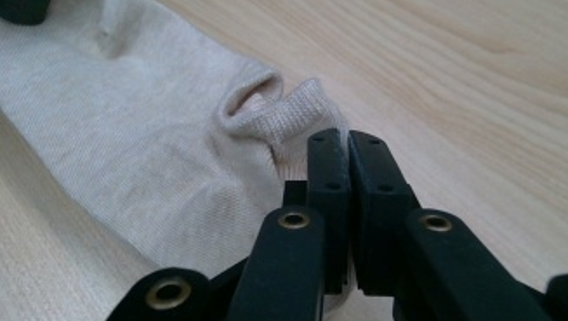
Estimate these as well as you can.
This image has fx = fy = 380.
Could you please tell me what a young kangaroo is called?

A young kangaroo is called a joey.

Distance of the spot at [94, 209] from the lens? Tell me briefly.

The depth is 113 millimeters.

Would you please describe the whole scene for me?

A pale beige knitted fabric item, which looks like a sock, lies on a light wood-grain surface. A black gripper with brass-coloured rings at its joints reaches in from the bottom of the view, with its fingers close together at the fabric's edge.

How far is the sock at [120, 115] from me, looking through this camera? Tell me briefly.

Close to 140 millimeters.

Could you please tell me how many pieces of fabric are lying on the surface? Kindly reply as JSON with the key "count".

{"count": 1}

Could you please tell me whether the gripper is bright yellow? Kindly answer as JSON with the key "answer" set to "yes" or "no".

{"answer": "no"}

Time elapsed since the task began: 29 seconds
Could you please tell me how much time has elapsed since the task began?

29 seconds

